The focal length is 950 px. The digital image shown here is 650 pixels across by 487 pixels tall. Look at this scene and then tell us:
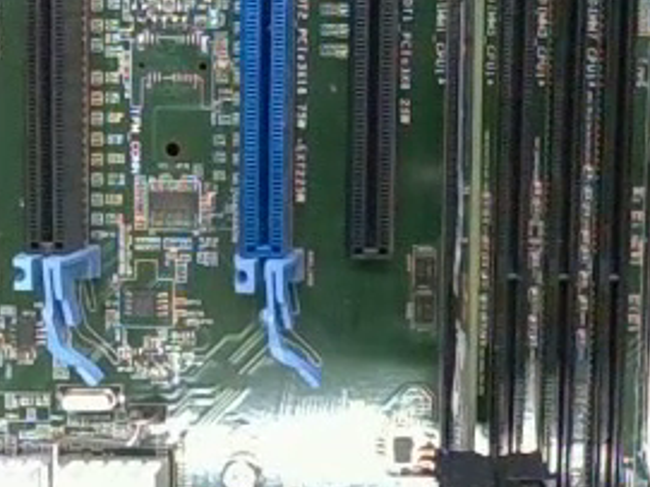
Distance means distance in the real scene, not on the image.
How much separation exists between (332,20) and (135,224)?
57 millimetres

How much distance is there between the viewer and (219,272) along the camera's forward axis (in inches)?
7.75

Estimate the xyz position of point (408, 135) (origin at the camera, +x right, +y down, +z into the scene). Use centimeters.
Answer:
(1.7, -2.2, 18.9)

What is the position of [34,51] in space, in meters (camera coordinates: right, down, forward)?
(-0.056, -0.038, 0.190)

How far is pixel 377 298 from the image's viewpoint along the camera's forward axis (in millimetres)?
195

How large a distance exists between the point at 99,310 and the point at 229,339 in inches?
1.05

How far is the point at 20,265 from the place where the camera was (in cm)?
18.6

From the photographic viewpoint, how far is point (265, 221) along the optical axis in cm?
18.8

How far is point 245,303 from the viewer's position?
197mm

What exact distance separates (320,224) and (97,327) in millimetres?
50

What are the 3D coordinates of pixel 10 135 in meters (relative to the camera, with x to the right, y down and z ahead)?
(-0.062, -0.022, 0.197)

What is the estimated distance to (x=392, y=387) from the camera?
19.7 cm

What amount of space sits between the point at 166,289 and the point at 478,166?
6.8cm

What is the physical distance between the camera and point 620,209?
18.6 cm

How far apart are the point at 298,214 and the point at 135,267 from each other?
0.114 ft

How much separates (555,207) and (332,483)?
7.3 cm

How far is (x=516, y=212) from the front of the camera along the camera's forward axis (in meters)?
0.19

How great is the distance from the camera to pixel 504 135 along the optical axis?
18.6cm
